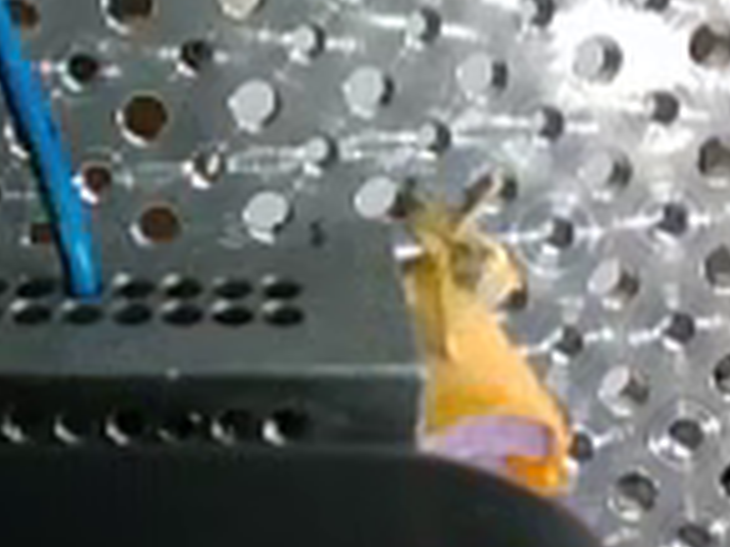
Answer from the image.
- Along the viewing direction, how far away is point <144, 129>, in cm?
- Measured from the camera, point <144, 129> is 26 cm away.
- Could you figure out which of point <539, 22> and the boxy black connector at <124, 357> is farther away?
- Between point <539, 22> and the boxy black connector at <124, 357>, the greater distance from the camera belongs to point <539, 22>.
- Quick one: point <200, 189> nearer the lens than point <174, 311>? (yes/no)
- No.
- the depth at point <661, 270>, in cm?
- The range from the camera to point <661, 270> is 29 cm.
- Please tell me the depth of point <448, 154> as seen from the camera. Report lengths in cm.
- The photo places point <448, 154> at a depth of 28 cm.
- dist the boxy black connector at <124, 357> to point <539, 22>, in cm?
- Taking depth into account, the boxy black connector at <124, 357> and point <539, 22> are 18 cm apart.
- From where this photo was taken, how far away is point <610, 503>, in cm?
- The distance between the lens and point <610, 503> is 29 cm.
